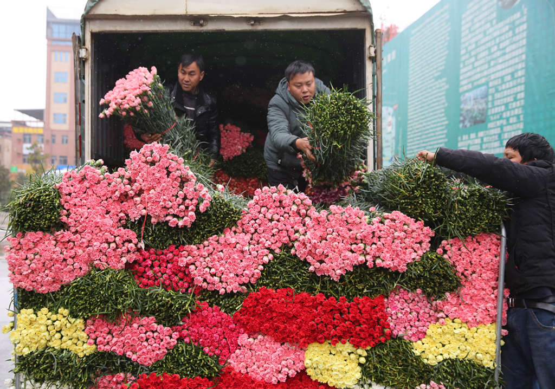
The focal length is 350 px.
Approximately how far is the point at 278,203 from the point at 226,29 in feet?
5.72

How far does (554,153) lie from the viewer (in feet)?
7.30

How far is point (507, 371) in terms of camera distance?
208 cm

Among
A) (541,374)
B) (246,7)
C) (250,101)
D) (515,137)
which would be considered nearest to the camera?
(541,374)

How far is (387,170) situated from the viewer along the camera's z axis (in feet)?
7.72

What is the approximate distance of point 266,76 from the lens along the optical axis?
511 centimetres

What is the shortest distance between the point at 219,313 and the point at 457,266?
142cm

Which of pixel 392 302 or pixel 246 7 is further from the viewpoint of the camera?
pixel 246 7

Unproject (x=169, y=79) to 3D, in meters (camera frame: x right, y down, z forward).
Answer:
(-1.50, -1.61, 4.88)

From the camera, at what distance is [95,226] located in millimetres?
2037

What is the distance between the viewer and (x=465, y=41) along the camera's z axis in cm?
461

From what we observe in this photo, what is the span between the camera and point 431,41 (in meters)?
5.48

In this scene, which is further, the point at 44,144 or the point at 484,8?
the point at 44,144

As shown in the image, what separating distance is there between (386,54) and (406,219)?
6.14 meters

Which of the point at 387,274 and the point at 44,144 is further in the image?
the point at 44,144

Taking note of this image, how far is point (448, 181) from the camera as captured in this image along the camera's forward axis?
84.4 inches

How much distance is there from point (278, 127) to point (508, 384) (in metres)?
2.30

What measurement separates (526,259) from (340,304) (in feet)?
3.56

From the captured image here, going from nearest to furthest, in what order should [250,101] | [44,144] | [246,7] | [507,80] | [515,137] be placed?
[515,137] < [246,7] < [507,80] < [250,101] < [44,144]

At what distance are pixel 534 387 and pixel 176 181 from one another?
2509mm

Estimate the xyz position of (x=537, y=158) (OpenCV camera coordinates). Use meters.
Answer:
(1.64, -0.23, 2.20)

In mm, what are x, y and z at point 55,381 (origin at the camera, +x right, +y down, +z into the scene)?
(-1258, 1058, 1982)

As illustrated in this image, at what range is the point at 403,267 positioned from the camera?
2.03 m
